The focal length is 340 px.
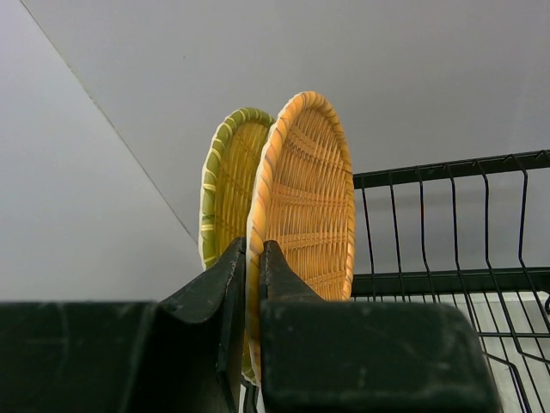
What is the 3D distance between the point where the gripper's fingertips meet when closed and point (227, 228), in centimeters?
3.3

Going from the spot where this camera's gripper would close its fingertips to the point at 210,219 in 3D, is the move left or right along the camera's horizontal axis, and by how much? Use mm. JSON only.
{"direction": "left", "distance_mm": 21}

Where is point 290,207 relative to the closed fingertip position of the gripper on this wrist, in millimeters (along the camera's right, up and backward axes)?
(18, 18, -53)

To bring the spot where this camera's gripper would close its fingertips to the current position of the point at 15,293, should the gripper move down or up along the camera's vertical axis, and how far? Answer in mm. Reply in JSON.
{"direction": "down", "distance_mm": 44}

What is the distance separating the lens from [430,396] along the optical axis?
28 millimetres

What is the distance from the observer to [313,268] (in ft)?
0.764

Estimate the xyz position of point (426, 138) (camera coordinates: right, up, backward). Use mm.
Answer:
(150, 68, -317)

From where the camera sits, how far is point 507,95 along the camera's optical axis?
27.9cm

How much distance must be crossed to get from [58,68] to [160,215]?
18.1 centimetres

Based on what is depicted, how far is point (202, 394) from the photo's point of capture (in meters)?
0.061

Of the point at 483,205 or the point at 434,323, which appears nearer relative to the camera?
the point at 434,323

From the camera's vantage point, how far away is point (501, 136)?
1.003ft

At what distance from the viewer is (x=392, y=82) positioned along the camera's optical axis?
0.929 feet

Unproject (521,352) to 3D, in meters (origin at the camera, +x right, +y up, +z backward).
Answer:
(0.279, -0.157, -0.369)

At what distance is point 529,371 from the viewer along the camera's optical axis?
357mm

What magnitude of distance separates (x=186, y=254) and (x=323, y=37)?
308 mm

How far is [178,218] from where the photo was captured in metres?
0.441

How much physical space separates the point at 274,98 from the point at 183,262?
24.6 cm

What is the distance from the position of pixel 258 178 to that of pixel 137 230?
276mm

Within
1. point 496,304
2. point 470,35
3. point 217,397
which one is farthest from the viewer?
point 496,304

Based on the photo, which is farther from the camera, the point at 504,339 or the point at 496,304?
the point at 496,304

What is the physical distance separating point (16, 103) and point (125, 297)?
0.194 meters

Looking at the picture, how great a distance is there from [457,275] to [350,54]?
294 millimetres

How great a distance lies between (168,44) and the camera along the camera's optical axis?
28.1 centimetres

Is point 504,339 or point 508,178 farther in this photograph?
point 504,339

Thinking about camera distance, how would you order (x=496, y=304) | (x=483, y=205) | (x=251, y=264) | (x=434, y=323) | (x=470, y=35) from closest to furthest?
(x=434, y=323), (x=251, y=264), (x=470, y=35), (x=483, y=205), (x=496, y=304)

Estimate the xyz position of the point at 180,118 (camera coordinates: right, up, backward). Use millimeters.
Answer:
(-87, 90, -331)
